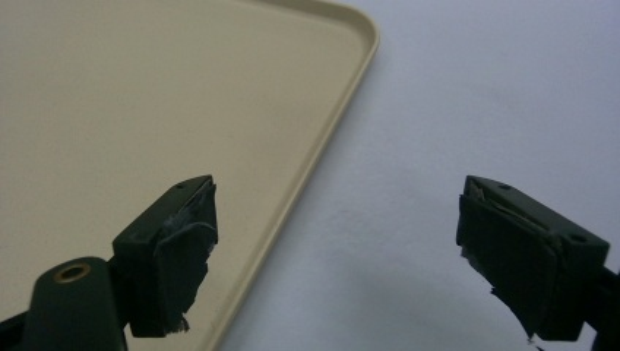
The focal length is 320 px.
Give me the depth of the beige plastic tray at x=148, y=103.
200 mm.
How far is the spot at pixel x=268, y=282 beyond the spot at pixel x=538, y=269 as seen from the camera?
80 mm.
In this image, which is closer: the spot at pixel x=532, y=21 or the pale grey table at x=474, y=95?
The pale grey table at x=474, y=95.
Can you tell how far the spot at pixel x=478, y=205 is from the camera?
84 mm.
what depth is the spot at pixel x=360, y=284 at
146 mm.
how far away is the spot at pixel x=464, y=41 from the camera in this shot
217 mm.
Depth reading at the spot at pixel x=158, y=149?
183 mm.
